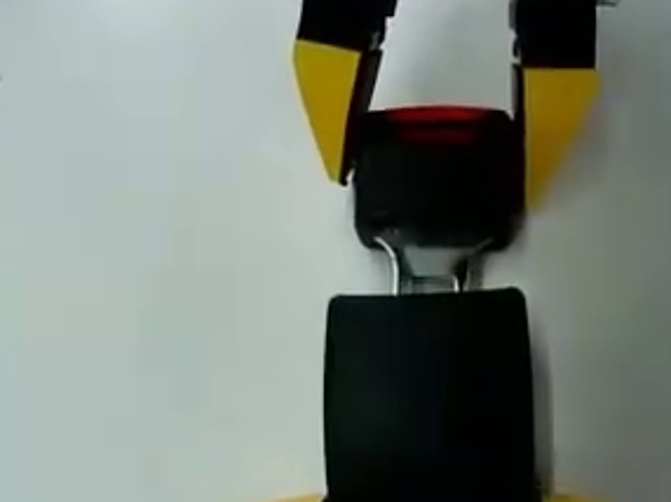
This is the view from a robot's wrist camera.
In this photo, does the surface at (636, 19) lie less than 0.09 metres from the point the shot was taken from? (Y/N) Answer: N.
The surface at (66, 181) is how far from the camera in meters? Answer in a sentence. Answer: The surface at (66, 181) sits about 0.221 metres away.
Tell me how far into the scene the surface at (568, 374) sits, measured from the camera. In meters, please. Answer in a sentence. Answer: It's roughly 0.130 metres from the lens.
